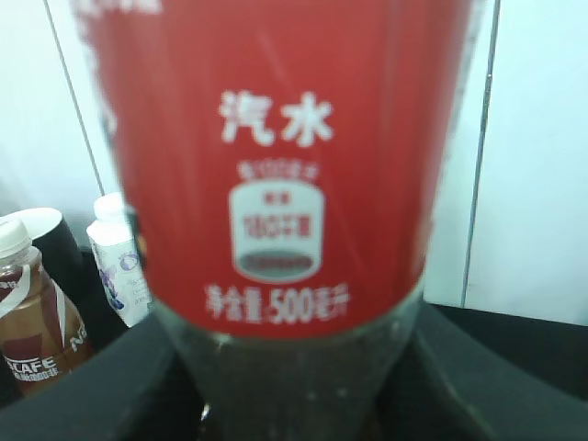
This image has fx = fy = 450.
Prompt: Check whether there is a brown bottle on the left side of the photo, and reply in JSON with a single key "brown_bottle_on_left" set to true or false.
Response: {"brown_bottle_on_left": true}

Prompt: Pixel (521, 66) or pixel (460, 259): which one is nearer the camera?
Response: Pixel (521, 66).

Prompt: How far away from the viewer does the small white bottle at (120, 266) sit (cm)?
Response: Looks like 42.1 centimeters.

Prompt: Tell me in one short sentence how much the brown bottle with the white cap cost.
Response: I can't tell the brown bottle's price from this photo.

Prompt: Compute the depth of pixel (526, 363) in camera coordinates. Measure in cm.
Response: Roughly 38.0 centimeters from the viewpoint.

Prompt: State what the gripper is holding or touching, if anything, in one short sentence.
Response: The gripper appears to be holding a container with a red label and white Chinese text.

